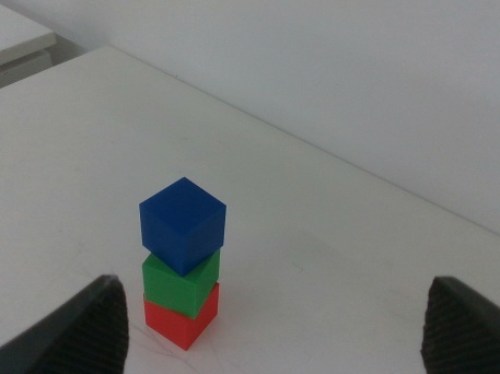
How should I move, left or right, to get my gripper in line with the green cube seen at (176, 292)?
left

fingers to the blue cube seen at (183, 213) how far
around 0.279 m

What forward advance puts the fingertips level with the green cube seen at (176, 292)?
around 0.262 m

